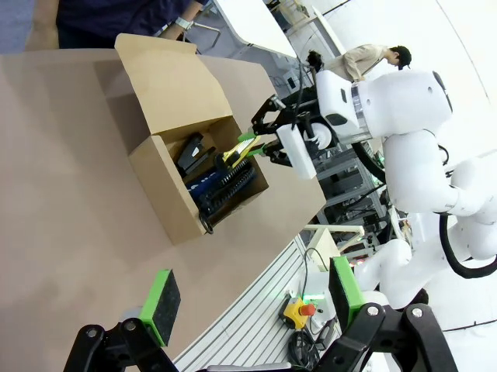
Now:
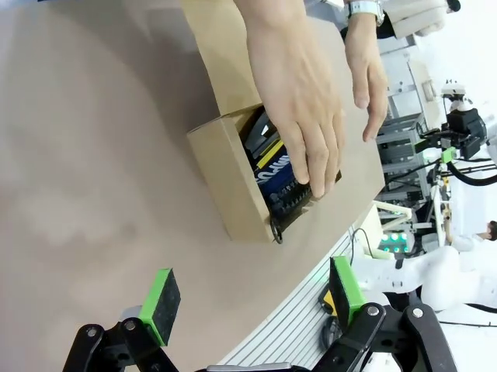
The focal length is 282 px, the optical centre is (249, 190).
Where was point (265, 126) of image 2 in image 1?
[196, 149]
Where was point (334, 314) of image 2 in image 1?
[298, 329]
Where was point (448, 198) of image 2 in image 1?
[405, 214]
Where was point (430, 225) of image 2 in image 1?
hidden
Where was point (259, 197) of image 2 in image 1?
[188, 197]
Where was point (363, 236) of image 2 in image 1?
[316, 255]
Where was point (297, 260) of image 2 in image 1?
[241, 265]
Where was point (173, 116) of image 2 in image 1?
[117, 142]
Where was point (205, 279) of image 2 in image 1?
[152, 276]
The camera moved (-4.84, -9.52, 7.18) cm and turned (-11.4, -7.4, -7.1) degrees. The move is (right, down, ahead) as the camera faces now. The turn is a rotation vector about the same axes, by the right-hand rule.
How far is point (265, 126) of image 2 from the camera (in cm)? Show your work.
Match in image 1: (196, 149)
Lens distortion: small
Corrected for the turn = (196, 149) rotated by (11.4, 7.4, 7.1) degrees = (240, 86)
Disparity in y = 86 − 126 = -40 px
Pixels from centre = 86 − 190 = -104 px
Depth = (focal length × move down − pixels from centre × move ahead) / disparity = (282 × (-9.52) − (-104) × 7.18) / (-40) = (-2684.64 − (-746.72)) / (-40) = -1937.92 / (-40) = 48.4 cm
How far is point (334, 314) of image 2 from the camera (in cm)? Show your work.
Match in image 1: (298, 329)
Lens distortion: too large to triangulate
Depth ≈ 82.9 cm
